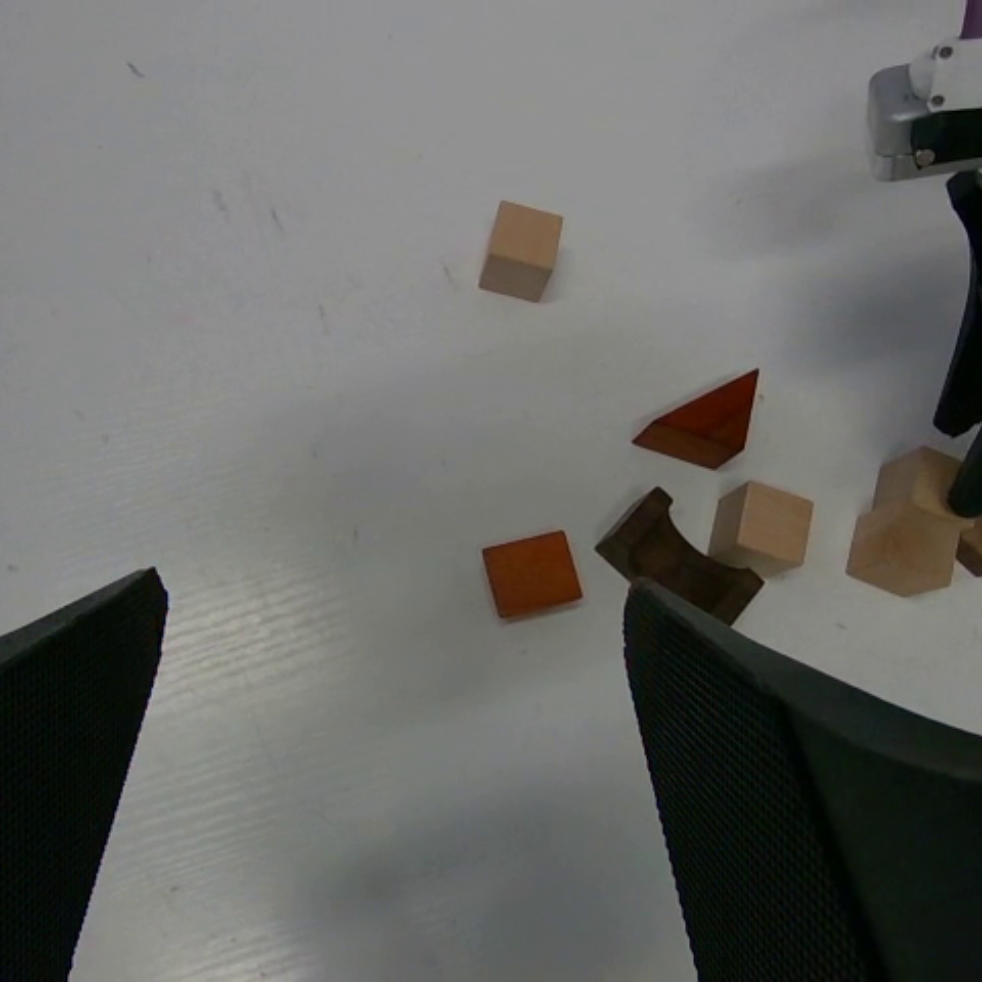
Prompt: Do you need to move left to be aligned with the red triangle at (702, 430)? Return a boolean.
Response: False

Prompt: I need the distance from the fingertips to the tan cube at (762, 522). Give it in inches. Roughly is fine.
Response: 9 inches

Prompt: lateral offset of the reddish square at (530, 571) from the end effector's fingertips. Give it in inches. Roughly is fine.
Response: Right: 2 inches

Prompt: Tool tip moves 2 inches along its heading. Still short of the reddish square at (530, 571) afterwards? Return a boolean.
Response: True

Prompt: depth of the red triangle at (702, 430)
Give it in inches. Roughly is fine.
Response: 14 inches

